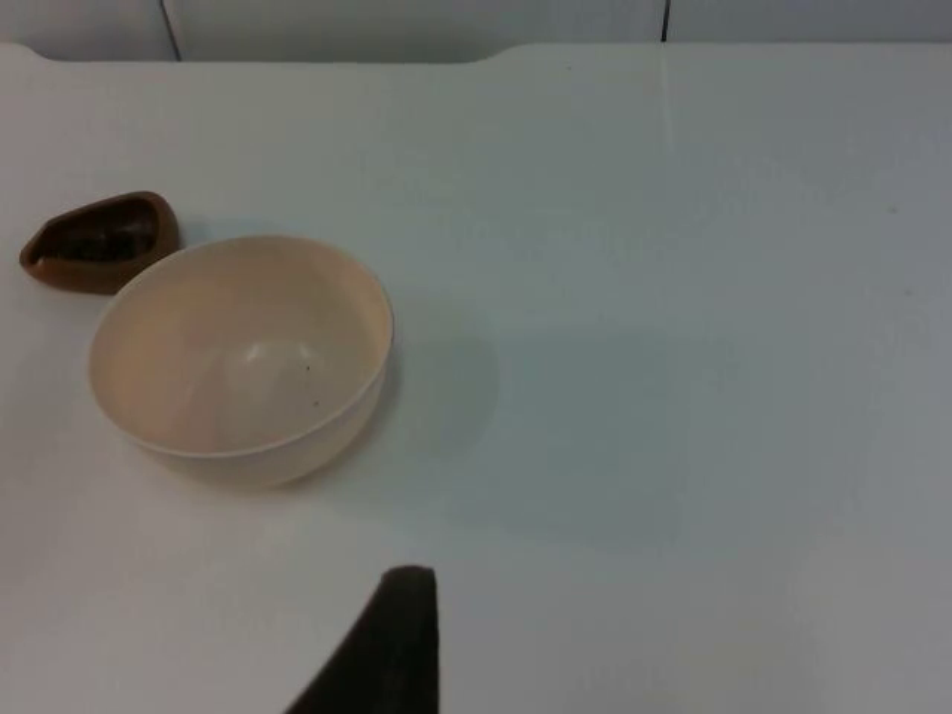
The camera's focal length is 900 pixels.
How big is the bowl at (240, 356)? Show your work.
Physical span ≈ 14.0 cm
Edges: (89, 360), (386, 360)
Span in the image = 386 - 89 = 297 px
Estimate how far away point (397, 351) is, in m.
0.518
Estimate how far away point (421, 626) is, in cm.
9.9
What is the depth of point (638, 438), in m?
0.472
